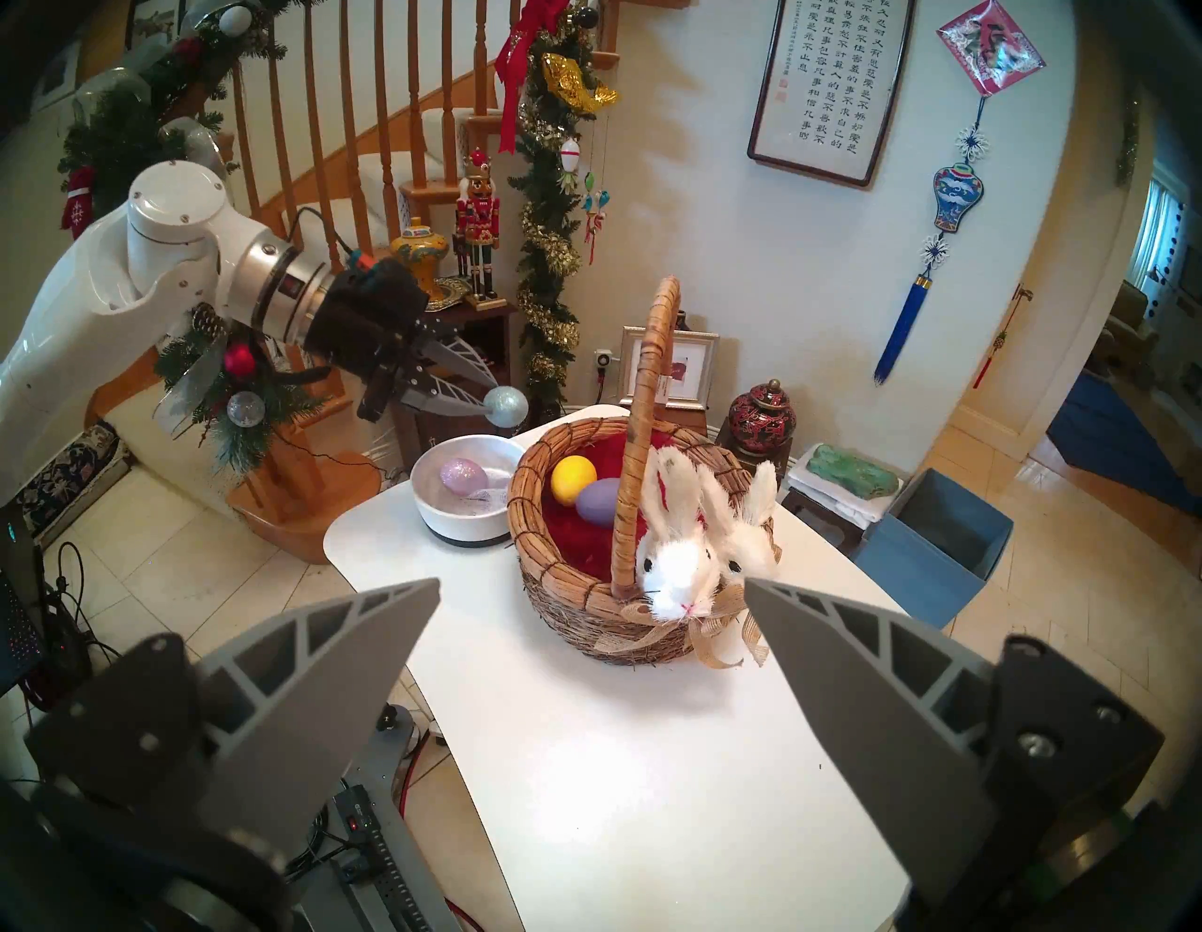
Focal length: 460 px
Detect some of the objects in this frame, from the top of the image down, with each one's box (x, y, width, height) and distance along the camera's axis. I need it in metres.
framed calligraphy: [747, 0, 167, 187]; 1.006 m
blue tassel hanging ornament: [874, 97, 115, 288]; 0.973 m
red nutcracker figurine: [456, 148, 48, 161]; 1.057 m
wicker basket: [508, 277, 242, 390]; 0.319 m
dark red ornate jar: [728, 379, 69, 76]; 1.401 m
white bowl: [410, 435, 114, 111]; 0.449 m
white bunny plush: [636, 447, 84, 174]; 0.277 m
yellow egg: [551, 455, 46, 51]; 0.398 m
purple egg: [440, 458, 49, 39]; 0.493 m
white bunny plush: [698, 461, 80, 124]; 0.301 m
blue plastic bin: [853, 469, 160, 159]; 1.463 m
purple egg: [576, 478, 44, 49]; 0.371 m

